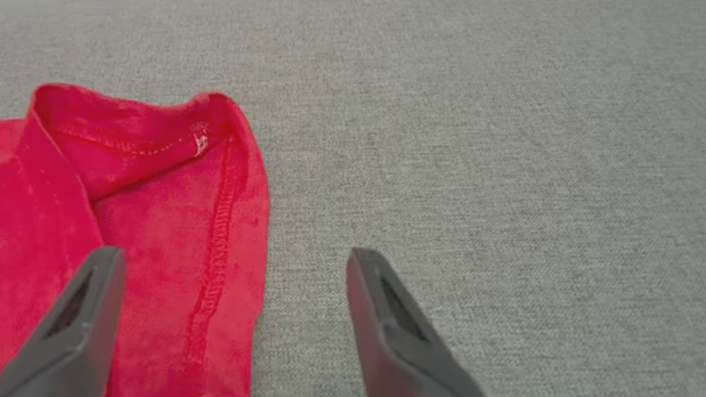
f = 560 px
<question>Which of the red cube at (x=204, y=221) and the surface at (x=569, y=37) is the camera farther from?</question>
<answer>no red cube visible</answer>
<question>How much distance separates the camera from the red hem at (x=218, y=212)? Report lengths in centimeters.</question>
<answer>18.1 centimetres</answer>
